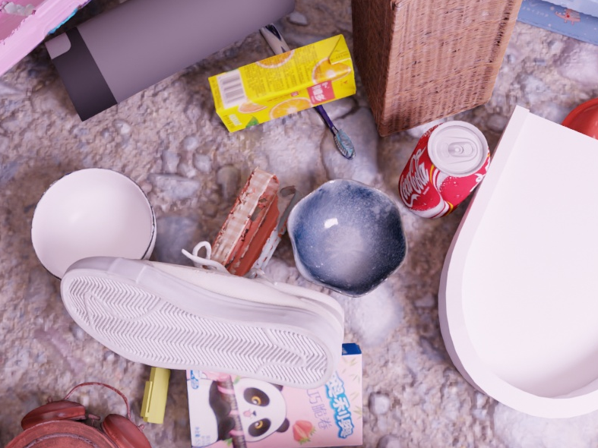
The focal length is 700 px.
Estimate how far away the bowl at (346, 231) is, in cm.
65.3
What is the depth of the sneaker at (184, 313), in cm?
59.3
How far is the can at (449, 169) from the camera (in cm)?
64.0
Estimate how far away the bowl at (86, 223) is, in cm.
65.8
